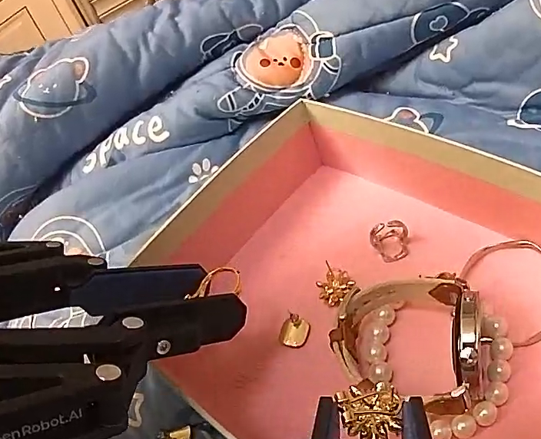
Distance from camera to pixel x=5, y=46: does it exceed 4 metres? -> No.
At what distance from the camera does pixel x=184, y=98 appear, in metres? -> 0.307 metres.
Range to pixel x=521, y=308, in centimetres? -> 17.8 centimetres.
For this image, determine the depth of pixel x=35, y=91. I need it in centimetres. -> 29.9 centimetres.
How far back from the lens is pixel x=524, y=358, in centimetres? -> 16.4 centimetres.
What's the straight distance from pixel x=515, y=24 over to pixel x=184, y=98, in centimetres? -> 21.0 centimetres.
